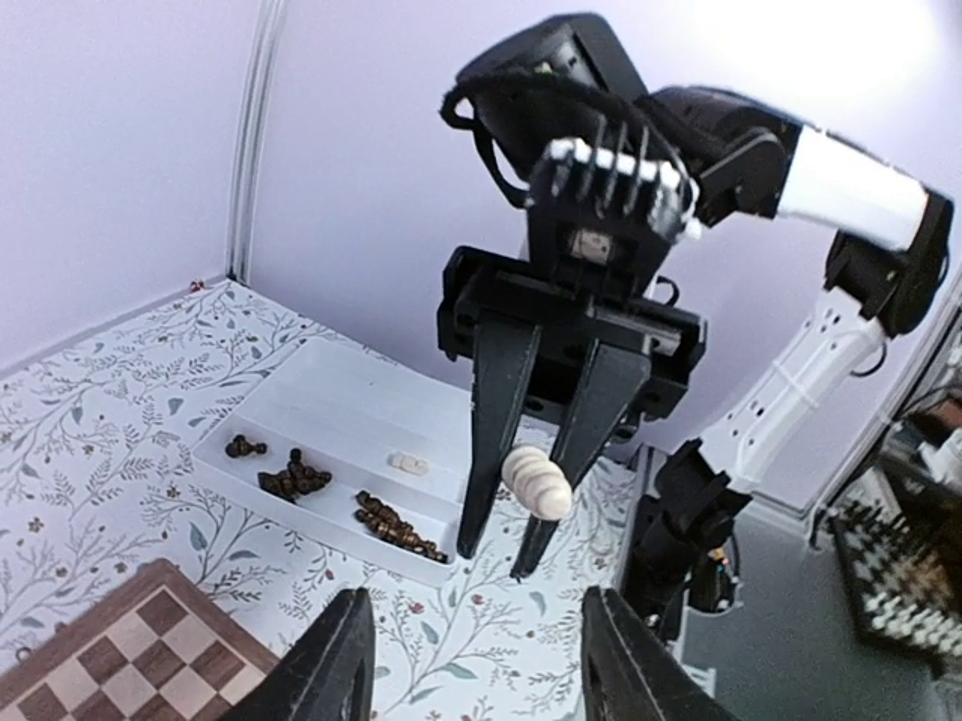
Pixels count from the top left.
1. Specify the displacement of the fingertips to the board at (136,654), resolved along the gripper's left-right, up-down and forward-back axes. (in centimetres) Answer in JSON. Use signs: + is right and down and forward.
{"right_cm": -23.6, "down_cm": 21.1, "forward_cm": 8.0}
